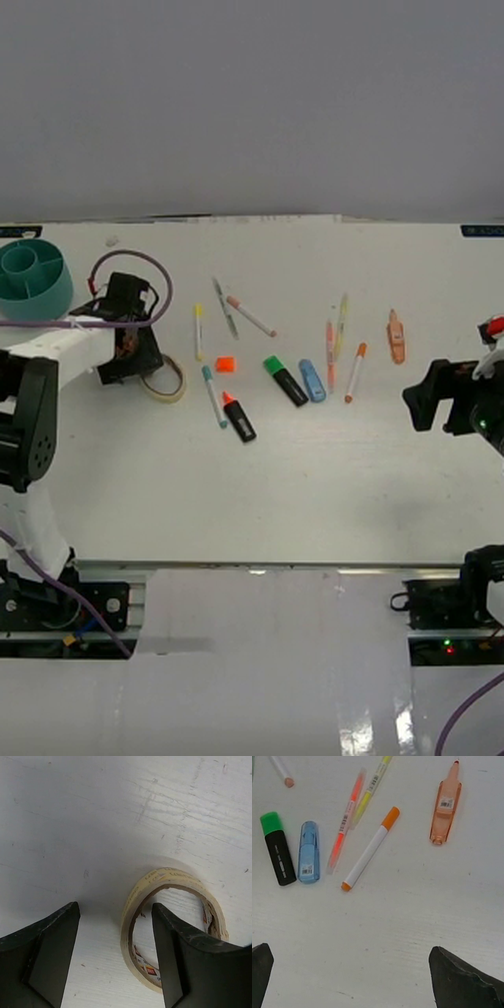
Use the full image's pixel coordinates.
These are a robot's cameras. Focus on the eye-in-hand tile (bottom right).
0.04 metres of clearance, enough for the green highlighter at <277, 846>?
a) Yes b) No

a) Yes

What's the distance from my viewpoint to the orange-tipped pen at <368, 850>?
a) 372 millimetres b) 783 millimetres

a) 372 millimetres

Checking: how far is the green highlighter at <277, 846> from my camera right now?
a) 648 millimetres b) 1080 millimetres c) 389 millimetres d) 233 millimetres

c) 389 millimetres

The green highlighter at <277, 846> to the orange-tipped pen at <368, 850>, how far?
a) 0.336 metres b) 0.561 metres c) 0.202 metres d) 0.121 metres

d) 0.121 metres

